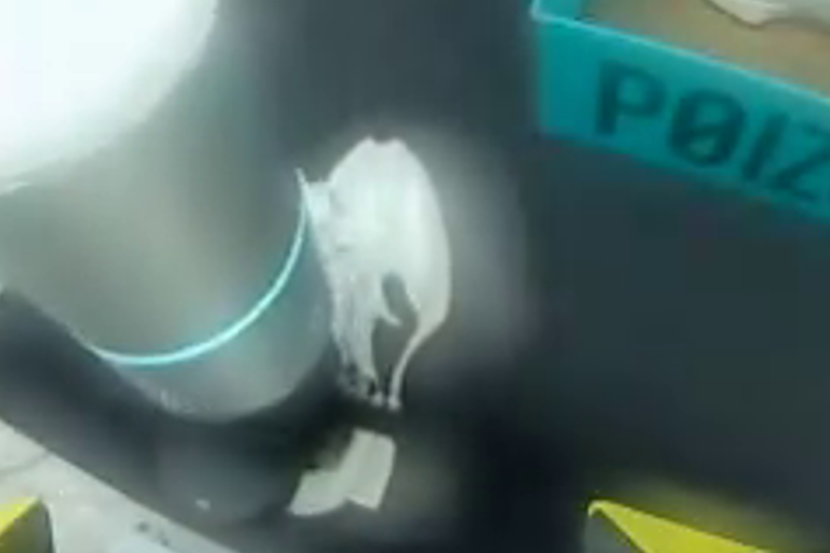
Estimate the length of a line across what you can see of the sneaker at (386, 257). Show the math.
True size ≈ 17.5 cm
Endpoints: (363, 141), (407, 364)
Apparent size = √((407 − 363)² + (364 − 141)²) = 227 px
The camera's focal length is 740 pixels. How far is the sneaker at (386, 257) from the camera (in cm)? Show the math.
Depth = focal length × true size / apparent size = 740 × 17.5 / 227 = 57.0 cm
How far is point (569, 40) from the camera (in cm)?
45.5
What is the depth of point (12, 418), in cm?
64.5
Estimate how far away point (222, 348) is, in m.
0.241
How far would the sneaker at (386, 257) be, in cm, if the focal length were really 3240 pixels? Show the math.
Depth = focal length × true size / apparent size = 3240 × 17.5 / 227 = 249.8 cm
